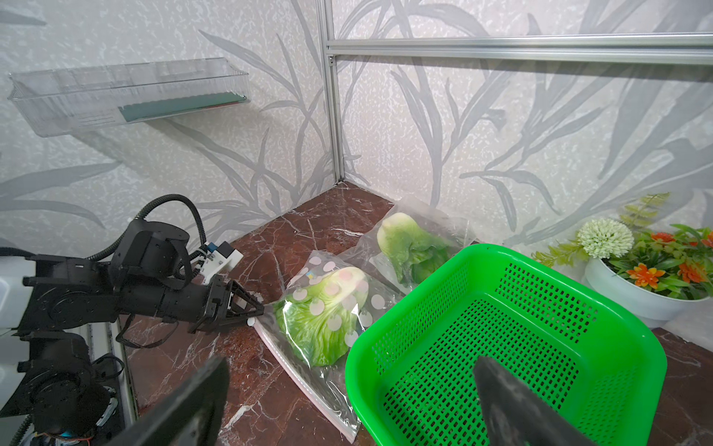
### So how far away from us is pixel (x=227, y=144) in this picture in metres?
0.679m

### What's the depth of pixel (x=413, y=198) in this frame in metres?
0.765m

### Which is further into the scene, pixel (x=387, y=171) or pixel (x=518, y=167)?
pixel (x=387, y=171)

### What depth does the camera see pixel (x=52, y=152) at in metres?
0.475m

### how about pixel (x=306, y=135), is it farther than 2m from the camera
Answer yes or no.
no

### Estimate the distance between the camera and pixel (x=316, y=155). In metres, please.
0.887m

